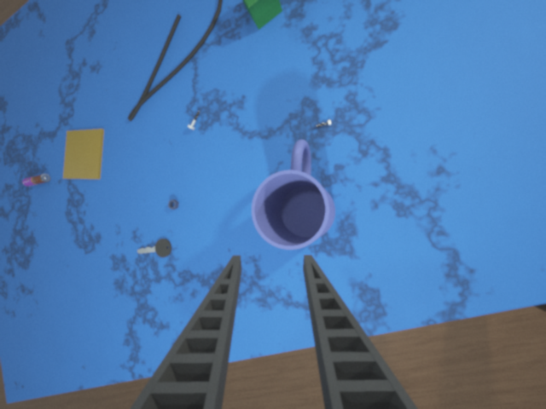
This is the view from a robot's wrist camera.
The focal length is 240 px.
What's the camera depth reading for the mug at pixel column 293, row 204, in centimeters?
29.0
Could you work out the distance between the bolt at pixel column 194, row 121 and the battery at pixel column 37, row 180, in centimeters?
32.0
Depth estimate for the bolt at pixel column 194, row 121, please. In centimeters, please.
33.5
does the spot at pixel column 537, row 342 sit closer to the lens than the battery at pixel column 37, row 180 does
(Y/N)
N
